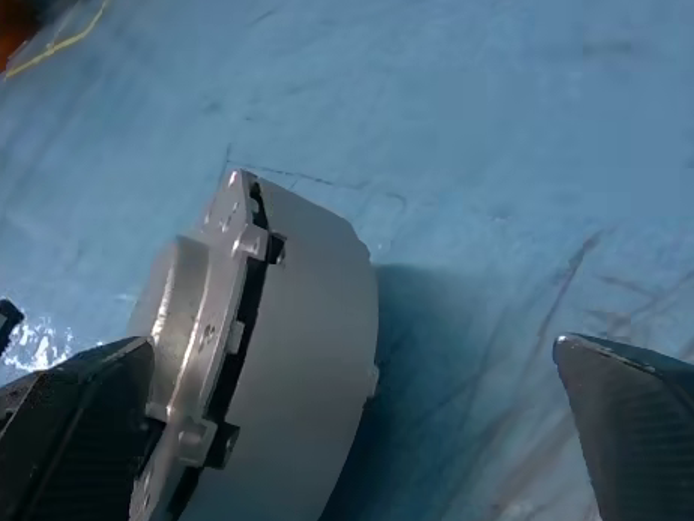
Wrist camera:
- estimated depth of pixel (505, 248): 151 millimetres
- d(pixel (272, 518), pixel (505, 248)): 85 millimetres
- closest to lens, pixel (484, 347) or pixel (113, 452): pixel (113, 452)
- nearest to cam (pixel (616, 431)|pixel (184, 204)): pixel (616, 431)
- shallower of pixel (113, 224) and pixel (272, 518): pixel (272, 518)
